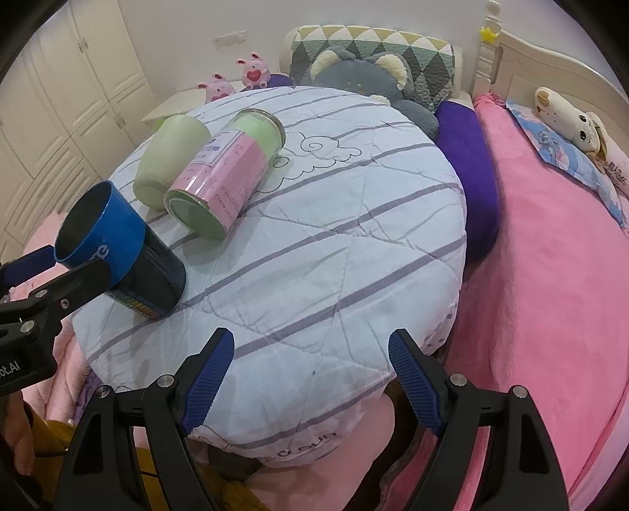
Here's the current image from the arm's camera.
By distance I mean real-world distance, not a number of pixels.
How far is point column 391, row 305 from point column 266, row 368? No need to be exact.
98 millimeters
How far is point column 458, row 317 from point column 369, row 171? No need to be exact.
471 millimeters
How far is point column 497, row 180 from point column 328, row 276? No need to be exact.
564 millimeters
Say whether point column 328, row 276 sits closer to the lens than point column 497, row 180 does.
yep
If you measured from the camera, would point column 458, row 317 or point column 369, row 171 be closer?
point column 369, row 171
